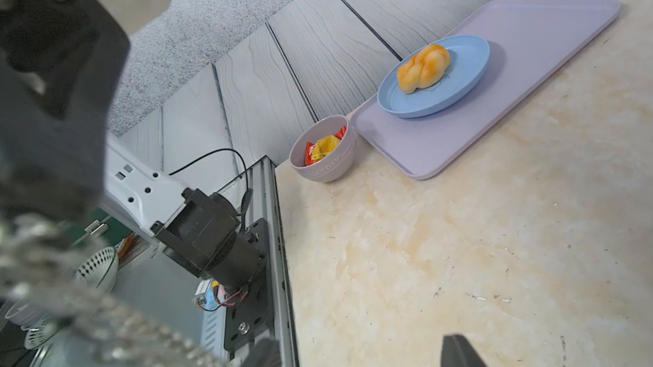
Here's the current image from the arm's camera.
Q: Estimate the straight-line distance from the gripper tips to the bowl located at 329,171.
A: 41.7 centimeters
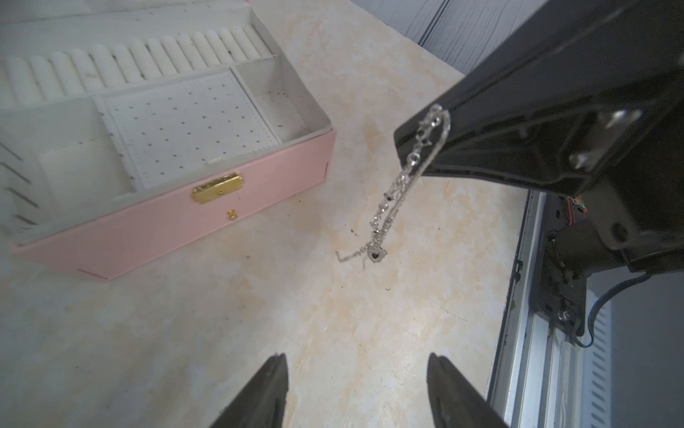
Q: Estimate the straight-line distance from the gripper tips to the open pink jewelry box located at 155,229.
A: 17.6 centimeters
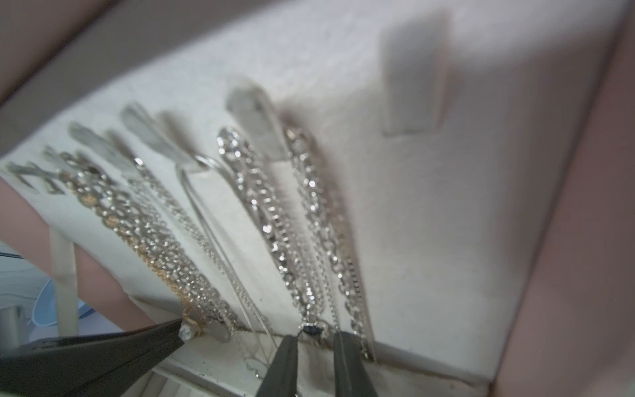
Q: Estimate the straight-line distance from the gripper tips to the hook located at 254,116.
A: 8.5 centimeters
